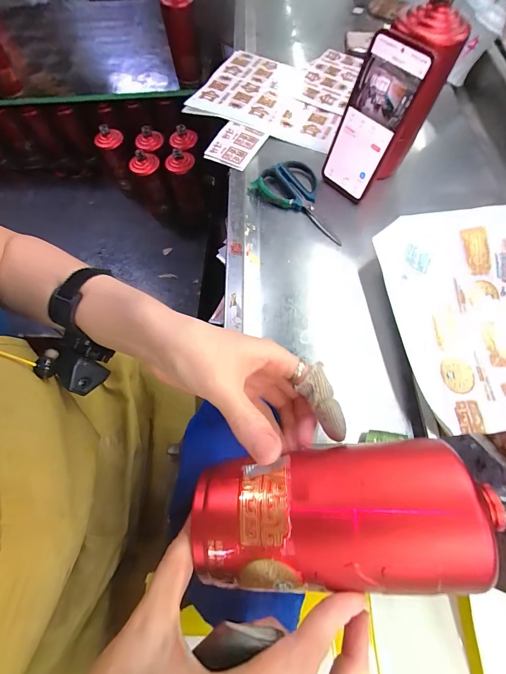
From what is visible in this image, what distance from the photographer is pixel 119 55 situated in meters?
1.025

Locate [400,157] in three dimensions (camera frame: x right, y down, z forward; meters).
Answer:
(0.217, -0.264, 0.446)

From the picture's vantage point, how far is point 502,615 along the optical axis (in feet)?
0.814

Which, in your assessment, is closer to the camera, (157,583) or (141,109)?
(157,583)

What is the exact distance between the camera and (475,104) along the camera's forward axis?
60.9 centimetres

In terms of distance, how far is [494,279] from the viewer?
0.376 metres

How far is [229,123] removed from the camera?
1.678ft

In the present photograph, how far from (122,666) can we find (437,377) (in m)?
0.353

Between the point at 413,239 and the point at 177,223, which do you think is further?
the point at 177,223

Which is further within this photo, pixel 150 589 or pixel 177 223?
pixel 177 223

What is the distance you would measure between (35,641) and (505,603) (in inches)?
13.43

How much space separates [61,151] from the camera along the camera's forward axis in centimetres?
105.0

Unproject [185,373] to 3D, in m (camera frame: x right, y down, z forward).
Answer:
(-0.044, 0.023, 0.195)

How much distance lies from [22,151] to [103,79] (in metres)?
0.387

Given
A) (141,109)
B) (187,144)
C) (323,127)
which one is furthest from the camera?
(141,109)

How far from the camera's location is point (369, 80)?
14.46 inches

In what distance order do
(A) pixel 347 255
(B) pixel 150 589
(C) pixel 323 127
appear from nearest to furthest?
(B) pixel 150 589, (A) pixel 347 255, (C) pixel 323 127

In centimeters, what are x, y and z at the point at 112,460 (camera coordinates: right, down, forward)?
(-16.0, 14.0, 34.5)

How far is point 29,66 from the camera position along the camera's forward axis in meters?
0.950

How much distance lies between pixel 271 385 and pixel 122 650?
0.175 meters

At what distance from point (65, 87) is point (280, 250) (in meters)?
0.985

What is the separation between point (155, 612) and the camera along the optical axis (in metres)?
0.162

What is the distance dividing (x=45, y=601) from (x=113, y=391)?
241 mm
